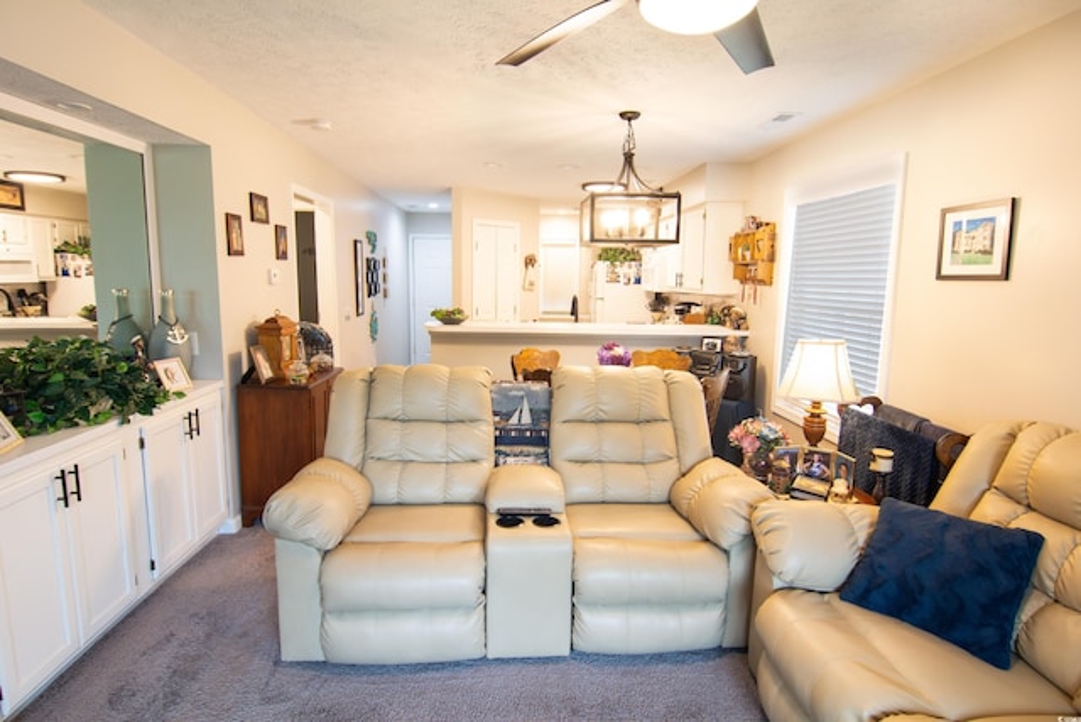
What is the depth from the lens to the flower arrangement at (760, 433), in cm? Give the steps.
Opposite edges: (727, 440), (783, 431)
Physical size across the view ≈ 26.7 cm
Size in pixels = √((783 - 727)² + (440 - 431)²) = 57 px
Focal length ≈ 570 px
Distance = focal length × physical size / size in pixels = 570 × 26.7 / 57 = 267.0 cm
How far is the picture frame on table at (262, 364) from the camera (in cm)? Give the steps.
Opposite edges: (254, 345), (267, 382)
Physical size across the view ≈ 23.9 cm
Size in pixels = √((267 - 254)² + (382 - 345)²) = 39 px
Distance = focal length × physical size / size in pixels = 570 × 23.9 / 39 = 349.3 cm
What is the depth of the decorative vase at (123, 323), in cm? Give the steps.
Opposite edges: (126, 289), (117, 351)
Physical size across the view ≈ 33.1 cm
Size in pixels = √((126 - 117)² + (351 - 289)²) = 63 px
Distance = focal length × physical size / size in pixels = 570 × 33.1 / 63 = 299.5 cm
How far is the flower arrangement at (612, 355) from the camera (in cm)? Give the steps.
Opposite edges: (596, 354), (631, 354)
Physical size across the view ≈ 22.7 cm
Size in pixels = 631 - 596 = 35 px
Distance = focal length × physical size / size in pixels = 570 × 22.7 / 35 = 369.7 cm
